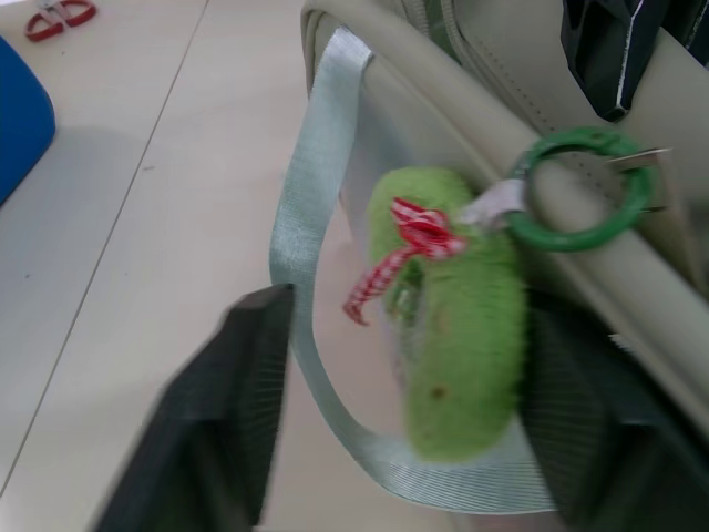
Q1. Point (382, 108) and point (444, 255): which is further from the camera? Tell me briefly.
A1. That would be point (382, 108).

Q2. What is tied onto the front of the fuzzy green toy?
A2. A red and white checked bow is on the front of the green toy.

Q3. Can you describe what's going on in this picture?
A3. A fuzzy green plush with a red and white checked bow hangs from a green ring on the edge of a beige bag-like item, beside a looping pale ribbon strap. Dark gripper fingers reach in from the bottom of the view on either side of the plush. Behind them is a pale floor with dark seams, with a blue object and something red near the left edge.

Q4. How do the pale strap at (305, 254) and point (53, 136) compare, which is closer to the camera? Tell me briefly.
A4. The pale strap at (305, 254), by the look of it.

